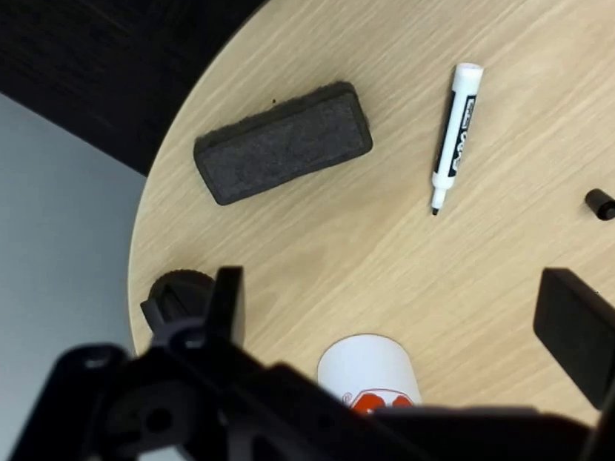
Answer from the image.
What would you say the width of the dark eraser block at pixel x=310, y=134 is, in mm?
52mm
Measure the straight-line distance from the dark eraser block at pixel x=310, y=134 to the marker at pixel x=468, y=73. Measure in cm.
11.6cm
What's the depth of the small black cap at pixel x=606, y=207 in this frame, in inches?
16.5in
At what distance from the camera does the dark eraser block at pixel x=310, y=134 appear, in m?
0.380m
